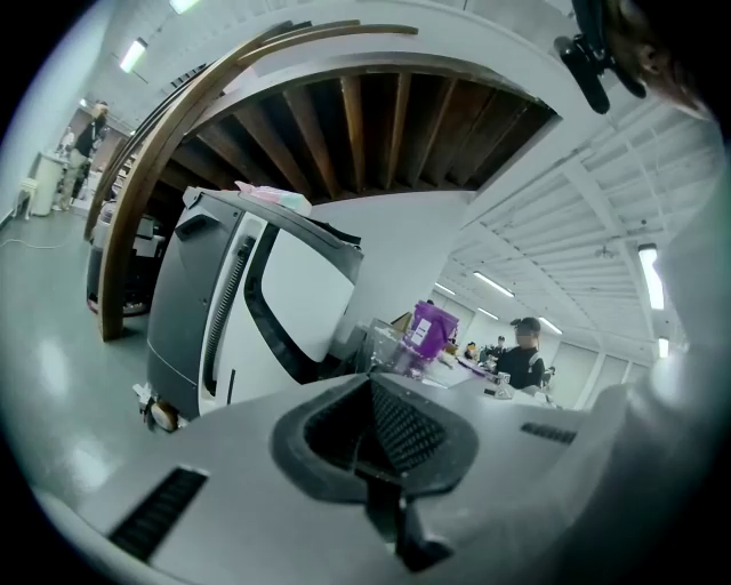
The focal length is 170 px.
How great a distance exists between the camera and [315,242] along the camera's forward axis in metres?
0.448

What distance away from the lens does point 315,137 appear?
89.6cm

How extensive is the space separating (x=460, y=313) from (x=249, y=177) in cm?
503.9

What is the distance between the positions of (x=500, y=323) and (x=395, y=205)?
4.638 meters

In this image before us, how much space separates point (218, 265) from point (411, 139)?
144.7 cm

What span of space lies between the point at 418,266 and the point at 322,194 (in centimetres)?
127.2

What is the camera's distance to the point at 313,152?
0.977 meters

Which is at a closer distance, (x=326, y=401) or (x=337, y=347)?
(x=326, y=401)

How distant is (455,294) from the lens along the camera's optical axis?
4305 millimetres

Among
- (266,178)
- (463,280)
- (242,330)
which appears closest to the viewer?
(242,330)

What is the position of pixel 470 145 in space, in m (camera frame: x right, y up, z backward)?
(0.861, 1.202, -1.053)

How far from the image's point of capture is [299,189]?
140.9 centimetres

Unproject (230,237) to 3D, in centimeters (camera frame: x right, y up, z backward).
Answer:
(-36.0, 14.0, -37.7)

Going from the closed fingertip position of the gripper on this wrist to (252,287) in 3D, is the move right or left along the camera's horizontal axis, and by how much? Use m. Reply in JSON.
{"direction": "left", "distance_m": 0.303}

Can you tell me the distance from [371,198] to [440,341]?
1.623 meters

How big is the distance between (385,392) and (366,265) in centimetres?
171.3

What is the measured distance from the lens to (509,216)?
178.3 centimetres

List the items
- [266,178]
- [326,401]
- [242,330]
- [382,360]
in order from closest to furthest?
[326,401]
[382,360]
[242,330]
[266,178]

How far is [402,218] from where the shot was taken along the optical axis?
171.6cm

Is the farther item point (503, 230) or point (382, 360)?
point (503, 230)

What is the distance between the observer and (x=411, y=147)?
1106 millimetres

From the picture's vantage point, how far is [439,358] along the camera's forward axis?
0.610m

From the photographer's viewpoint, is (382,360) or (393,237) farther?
(393,237)

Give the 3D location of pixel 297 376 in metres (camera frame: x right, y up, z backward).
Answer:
(-0.209, -0.264, -0.472)

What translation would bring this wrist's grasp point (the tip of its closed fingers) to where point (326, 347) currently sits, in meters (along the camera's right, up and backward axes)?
(-0.141, -0.138, -0.434)

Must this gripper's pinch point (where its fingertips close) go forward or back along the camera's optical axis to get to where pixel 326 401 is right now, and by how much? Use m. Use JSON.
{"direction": "back", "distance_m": 0.036}

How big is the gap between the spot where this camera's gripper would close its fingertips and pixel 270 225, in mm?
445
